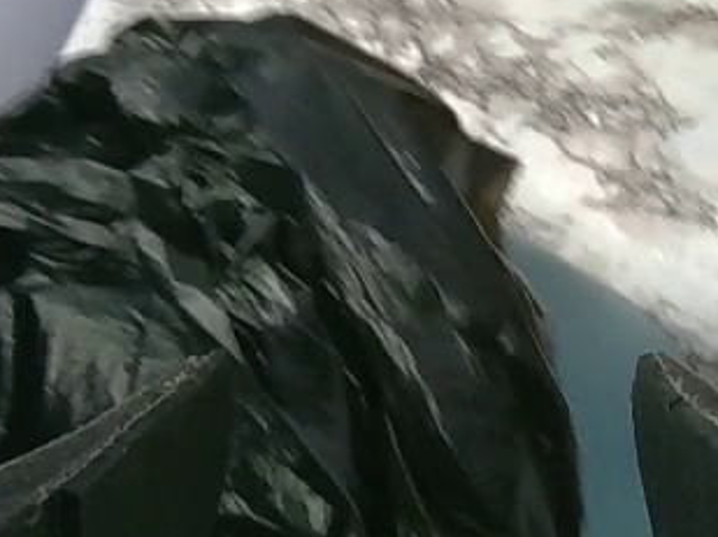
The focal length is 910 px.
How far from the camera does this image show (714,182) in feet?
1.384

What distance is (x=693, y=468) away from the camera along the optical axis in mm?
102

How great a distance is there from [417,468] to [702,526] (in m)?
0.102

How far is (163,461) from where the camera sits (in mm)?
117

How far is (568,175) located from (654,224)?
0.183 ft

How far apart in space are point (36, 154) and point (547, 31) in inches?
12.07

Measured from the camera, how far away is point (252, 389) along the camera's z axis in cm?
22.3

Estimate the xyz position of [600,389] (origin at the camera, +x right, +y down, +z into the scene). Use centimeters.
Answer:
(11.9, 6.0, 44.0)

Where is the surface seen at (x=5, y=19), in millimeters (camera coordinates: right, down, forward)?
(-285, -203, 771)

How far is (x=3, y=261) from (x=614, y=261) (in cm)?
28.3

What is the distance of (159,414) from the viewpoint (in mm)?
118

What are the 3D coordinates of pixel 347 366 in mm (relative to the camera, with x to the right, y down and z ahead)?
(-2, 22, 209)

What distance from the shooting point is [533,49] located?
495 millimetres

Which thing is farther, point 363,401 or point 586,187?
point 586,187

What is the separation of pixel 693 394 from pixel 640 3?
39.2 centimetres

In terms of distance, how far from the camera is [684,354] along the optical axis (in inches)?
16.42

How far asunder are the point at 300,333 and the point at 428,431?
40mm

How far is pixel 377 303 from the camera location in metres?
0.203

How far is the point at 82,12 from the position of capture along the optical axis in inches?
30.03
